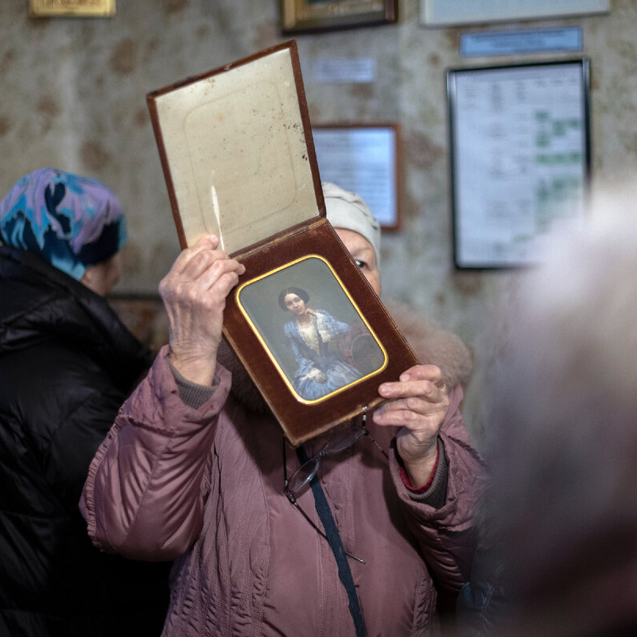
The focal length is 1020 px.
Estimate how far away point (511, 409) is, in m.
0.62
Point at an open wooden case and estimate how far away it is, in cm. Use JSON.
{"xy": [276, 240], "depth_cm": 111.6}
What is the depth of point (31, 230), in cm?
155.5
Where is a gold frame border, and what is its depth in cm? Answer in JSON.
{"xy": [273, 357], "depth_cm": 107.7}
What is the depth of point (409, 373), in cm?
107.7
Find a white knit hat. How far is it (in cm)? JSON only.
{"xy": [351, 215], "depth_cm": 132.8}
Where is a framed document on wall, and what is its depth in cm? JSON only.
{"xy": [515, 157], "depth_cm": 197.8}
